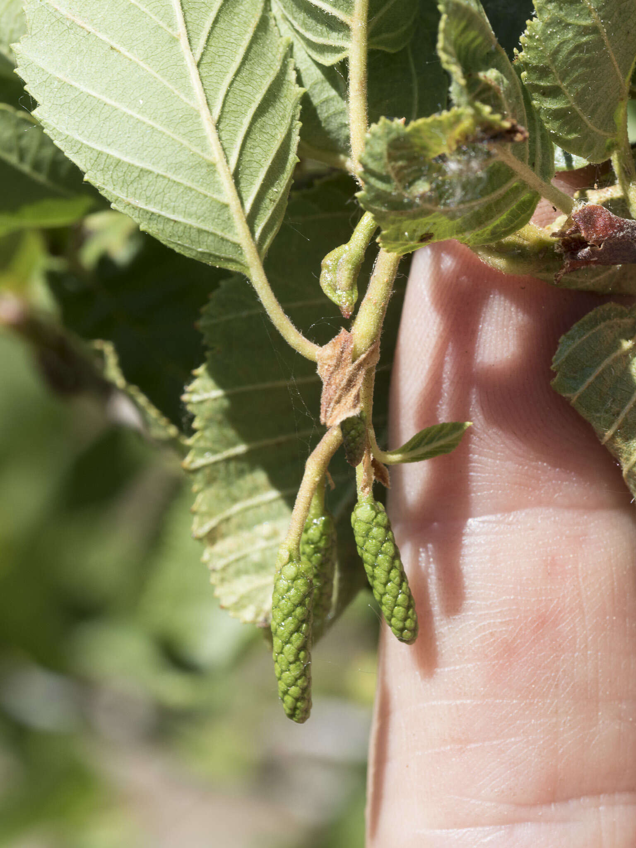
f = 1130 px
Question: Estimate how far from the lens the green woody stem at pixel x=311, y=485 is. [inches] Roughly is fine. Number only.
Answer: 3

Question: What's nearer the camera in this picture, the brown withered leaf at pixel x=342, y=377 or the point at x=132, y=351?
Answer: brown withered leaf at pixel x=342, y=377

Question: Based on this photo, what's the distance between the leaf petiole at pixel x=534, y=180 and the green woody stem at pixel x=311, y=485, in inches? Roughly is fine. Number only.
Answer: 1

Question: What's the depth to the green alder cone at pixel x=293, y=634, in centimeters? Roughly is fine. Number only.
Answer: 8

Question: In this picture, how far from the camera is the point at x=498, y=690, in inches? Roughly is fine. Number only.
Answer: 4

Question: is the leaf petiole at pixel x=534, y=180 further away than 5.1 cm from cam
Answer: yes

